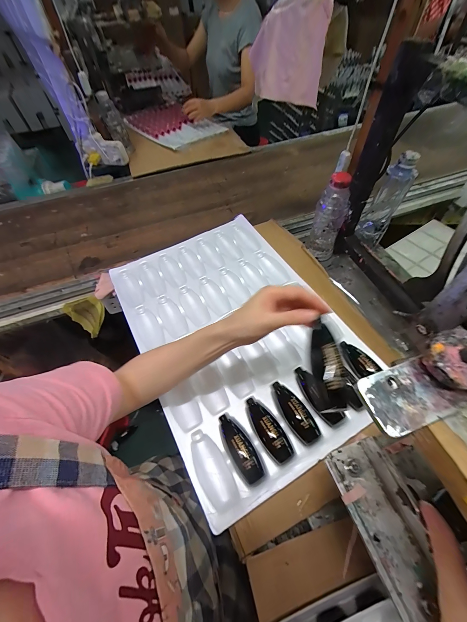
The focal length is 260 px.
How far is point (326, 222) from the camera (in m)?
0.55
